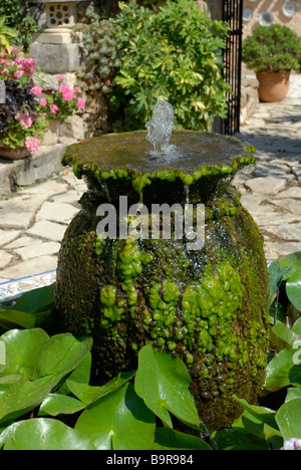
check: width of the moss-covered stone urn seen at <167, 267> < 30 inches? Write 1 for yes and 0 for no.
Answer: 1
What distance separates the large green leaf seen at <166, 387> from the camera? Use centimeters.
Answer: 173.5
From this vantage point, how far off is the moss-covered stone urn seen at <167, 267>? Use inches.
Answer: 69.1
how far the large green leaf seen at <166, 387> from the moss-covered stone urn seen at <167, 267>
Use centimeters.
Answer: 25.3
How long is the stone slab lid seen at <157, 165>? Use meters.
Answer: 0.427
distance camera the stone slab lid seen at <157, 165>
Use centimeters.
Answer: 179.0
